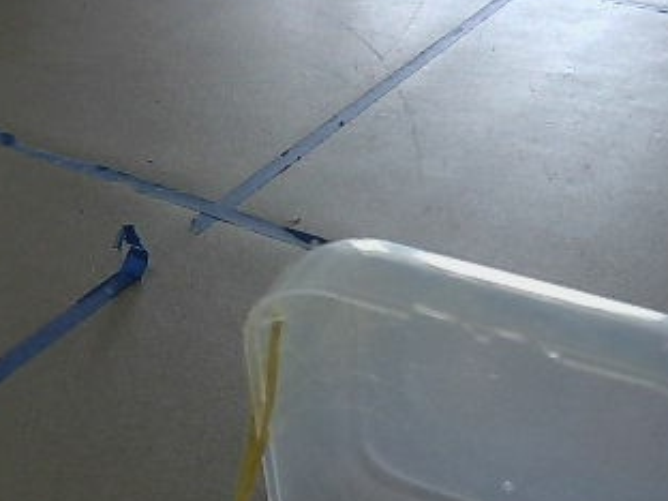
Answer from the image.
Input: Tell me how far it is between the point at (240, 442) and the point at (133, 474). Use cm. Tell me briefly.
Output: Approximately 3.6 cm.
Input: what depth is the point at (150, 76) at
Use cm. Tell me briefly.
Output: 60.5 cm.
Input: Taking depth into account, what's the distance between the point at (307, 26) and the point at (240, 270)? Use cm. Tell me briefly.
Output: roughly 29.8 cm
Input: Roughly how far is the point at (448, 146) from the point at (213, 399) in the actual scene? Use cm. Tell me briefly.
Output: Somewhere around 22.7 cm.
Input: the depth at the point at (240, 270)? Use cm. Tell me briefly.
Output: It's 43.0 cm away.
